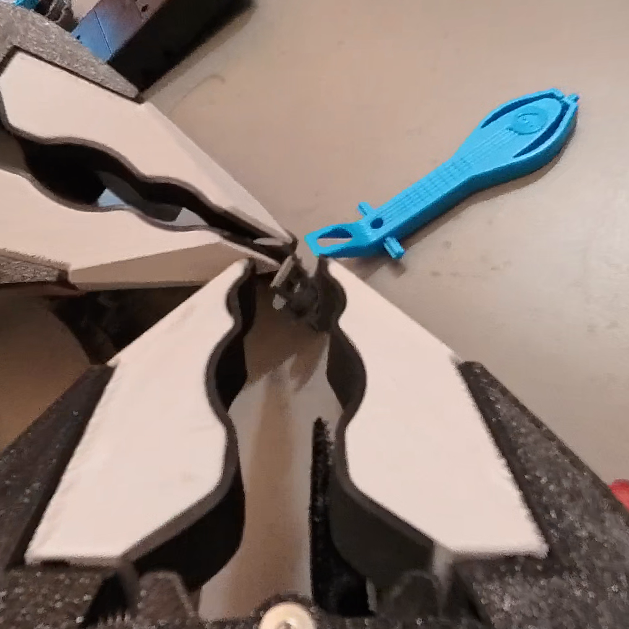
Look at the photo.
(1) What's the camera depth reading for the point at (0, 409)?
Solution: 232 mm.
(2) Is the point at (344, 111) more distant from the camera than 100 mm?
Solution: Yes.
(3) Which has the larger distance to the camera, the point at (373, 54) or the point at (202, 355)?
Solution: The point at (373, 54).
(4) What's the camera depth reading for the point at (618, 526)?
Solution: 68 mm.
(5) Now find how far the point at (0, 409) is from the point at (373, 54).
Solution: 239 mm.
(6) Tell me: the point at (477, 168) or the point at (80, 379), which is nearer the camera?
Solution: The point at (80, 379).
